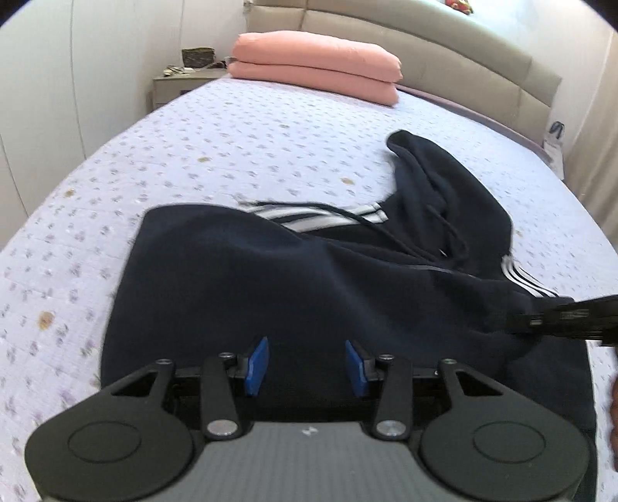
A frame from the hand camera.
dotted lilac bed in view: yes
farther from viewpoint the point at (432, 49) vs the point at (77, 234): the point at (432, 49)
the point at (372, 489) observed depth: 4.6cm
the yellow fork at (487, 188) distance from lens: yellow fork not visible
